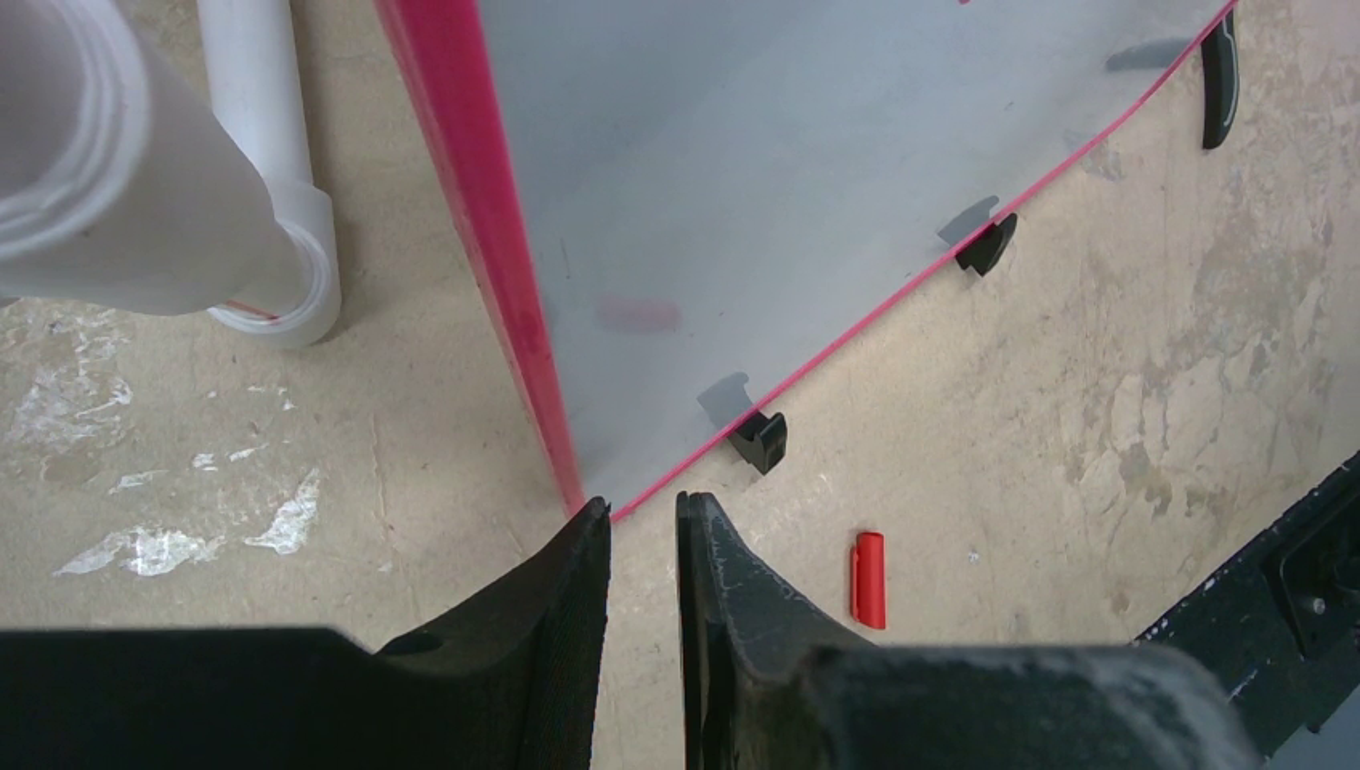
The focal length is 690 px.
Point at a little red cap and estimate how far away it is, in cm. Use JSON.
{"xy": [868, 579], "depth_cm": 30.3}
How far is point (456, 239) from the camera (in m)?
0.252
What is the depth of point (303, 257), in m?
0.201
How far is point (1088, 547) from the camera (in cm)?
36.2
